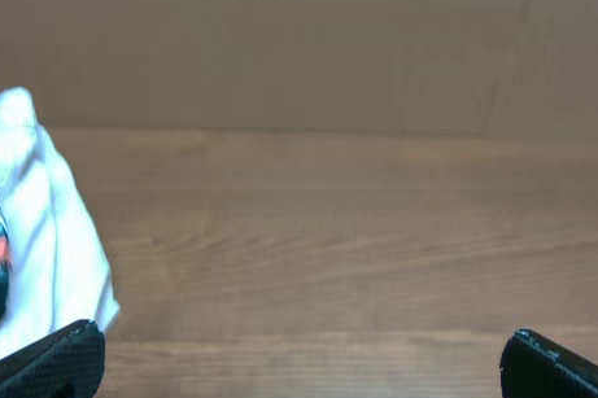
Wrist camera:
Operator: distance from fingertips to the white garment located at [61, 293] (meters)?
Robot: Roughly 0.255 m.
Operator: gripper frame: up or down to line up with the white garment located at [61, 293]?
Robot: Down.
